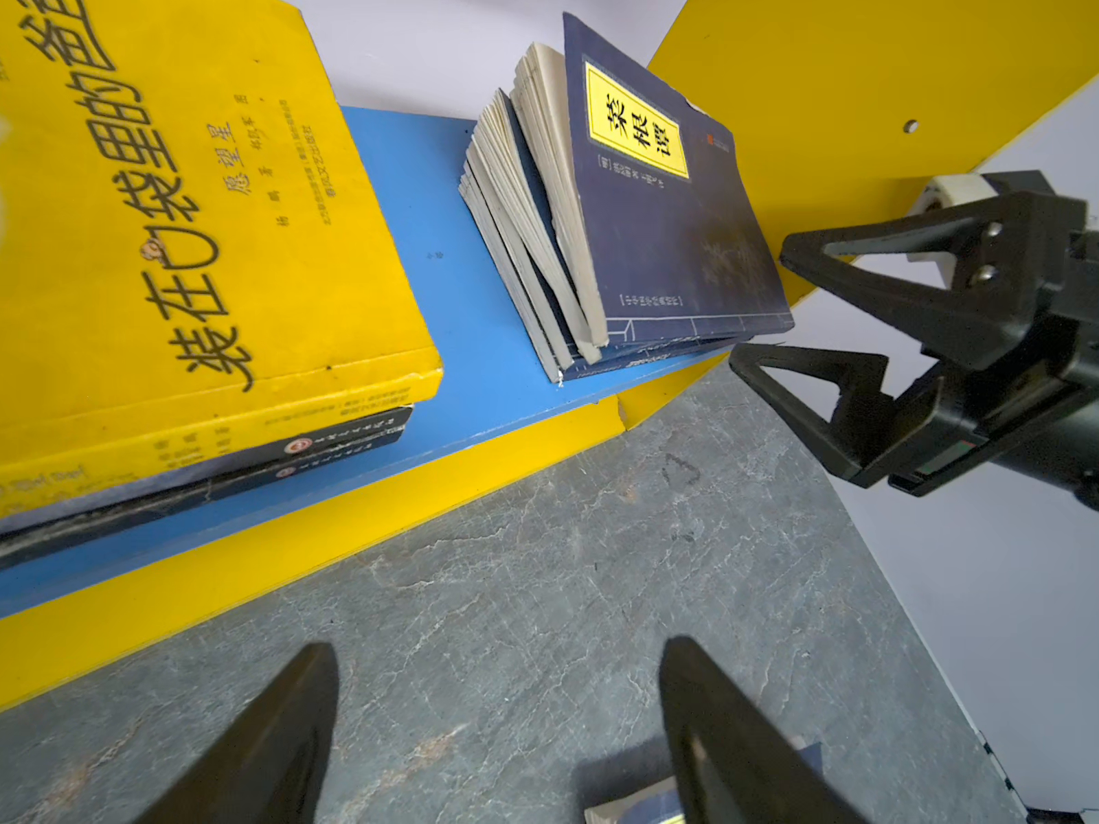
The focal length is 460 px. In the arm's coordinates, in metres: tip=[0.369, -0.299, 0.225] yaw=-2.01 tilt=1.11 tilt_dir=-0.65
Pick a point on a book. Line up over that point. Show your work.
Book: at (603, 193)
Where the gripper would land: (331, 721)
Offset right in the image ≈ 0.052 m
Offset up in the image ≈ 0.176 m
Image right, in the arm's axes = (cos(yaw), sin(yaw)) = (cos(-2.01), sin(-2.01)) = (-0.425, -0.905)
Image up, in the arm's axes = (-sin(yaw), cos(yaw)) = (0.905, -0.425)
Move = offset right × image right + offset up × image up = 0.052 × (-0.425, -0.905) + 0.176 × (0.905, -0.425) = (0.137, -0.122) m
New position = tip + move = (0.369, -0.299) + (0.137, -0.122) = (0.506, -0.421) m
Length of the move = √(0.137² + (-0.122)²) = 0.183 m
Lined up before moving (within 0.02 m)? 0.183 ≥ 0.02, so no
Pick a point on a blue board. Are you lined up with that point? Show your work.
Blue board: at (498, 393)
Where the gripper would land: (331, 721)
Offset right in the image ≈ 0.032 m
Offset up in the image ≈ 0.115 m
Image right, in the arm's axes = (cos(yaw), sin(yaw)) = (cos(-2.01), sin(-2.01)) = (-0.425, -0.905)
Image up, in the arm's axes = (-sin(yaw), cos(yaw)) = (0.905, -0.425)
Move = offset right × image right + offset up × image up = 0.032 × (-0.425, -0.905) + 0.115 × (0.905, -0.425) = (0.090, -0.078) m
New position = tip + move = (0.369, -0.299) + (0.090, -0.078) = (0.459, -0.377) m
Length of the move = √(0.090² + (-0.078)²) = 0.119 m
Lined up (within 0.02 m)? 0.119 ≥ 0.02, so no
